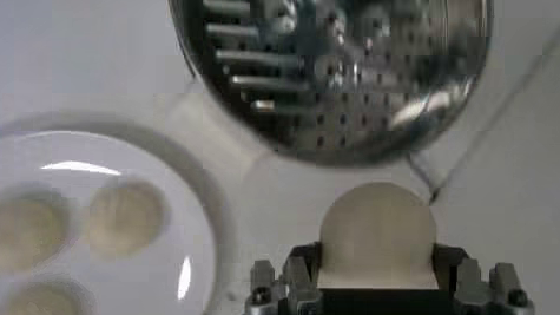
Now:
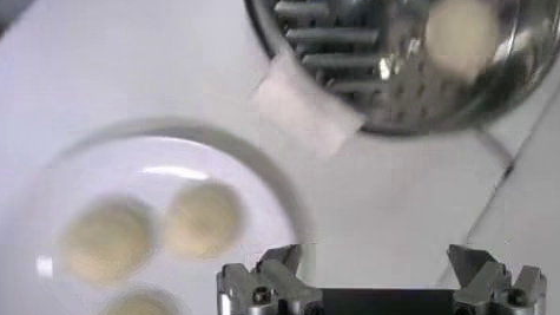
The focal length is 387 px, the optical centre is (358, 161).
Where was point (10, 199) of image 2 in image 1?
out of view
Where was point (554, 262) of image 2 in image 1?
out of view
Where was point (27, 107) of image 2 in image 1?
out of view
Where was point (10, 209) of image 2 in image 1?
out of view
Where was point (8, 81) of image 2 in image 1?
out of view
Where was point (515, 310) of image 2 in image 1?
on the gripper
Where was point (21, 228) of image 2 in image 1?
out of view
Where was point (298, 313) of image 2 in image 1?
on the gripper
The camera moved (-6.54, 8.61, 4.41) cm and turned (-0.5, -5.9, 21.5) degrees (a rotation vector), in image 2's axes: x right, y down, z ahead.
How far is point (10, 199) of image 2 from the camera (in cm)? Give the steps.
In image 1: out of view, so can't triangulate
Depth by eye ≈ 39.7 cm
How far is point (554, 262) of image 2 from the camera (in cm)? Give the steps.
In image 1: out of view, so can't triangulate
Depth by eye ≈ 56.6 cm
